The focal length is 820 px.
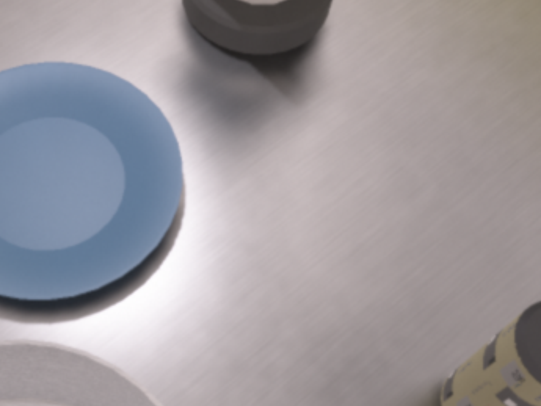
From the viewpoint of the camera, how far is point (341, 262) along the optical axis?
24.37 inches

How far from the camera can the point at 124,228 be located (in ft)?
1.957

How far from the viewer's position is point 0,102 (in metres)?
0.629

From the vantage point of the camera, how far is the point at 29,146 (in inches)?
24.54
